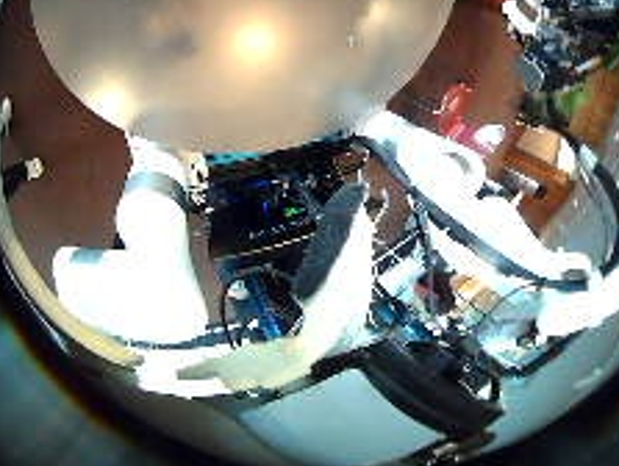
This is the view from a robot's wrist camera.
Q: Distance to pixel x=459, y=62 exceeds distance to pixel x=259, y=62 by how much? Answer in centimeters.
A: 99.6 centimetres
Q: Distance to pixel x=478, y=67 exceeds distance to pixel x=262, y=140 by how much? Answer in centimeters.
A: 106.8 centimetres
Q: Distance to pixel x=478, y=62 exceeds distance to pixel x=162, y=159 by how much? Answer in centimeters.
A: 105.3 centimetres
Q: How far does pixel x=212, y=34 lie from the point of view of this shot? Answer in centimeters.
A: 17.2 centimetres
